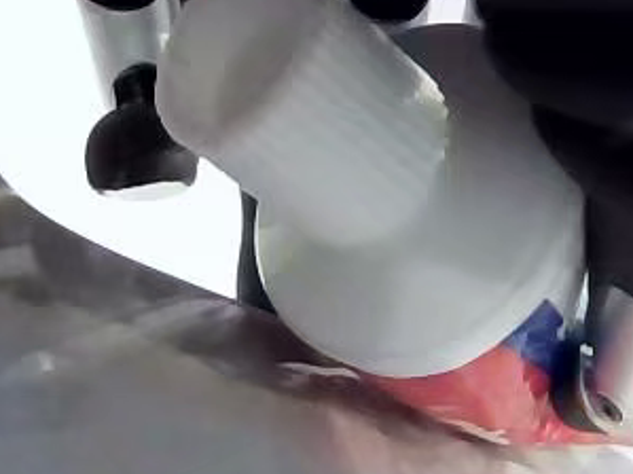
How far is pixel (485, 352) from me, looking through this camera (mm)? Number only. 71
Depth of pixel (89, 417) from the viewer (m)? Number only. 0.13
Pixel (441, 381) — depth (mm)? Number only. 78
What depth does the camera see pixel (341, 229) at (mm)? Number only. 56
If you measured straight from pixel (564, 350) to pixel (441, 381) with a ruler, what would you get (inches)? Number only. 1
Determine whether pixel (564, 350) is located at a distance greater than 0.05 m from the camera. Yes
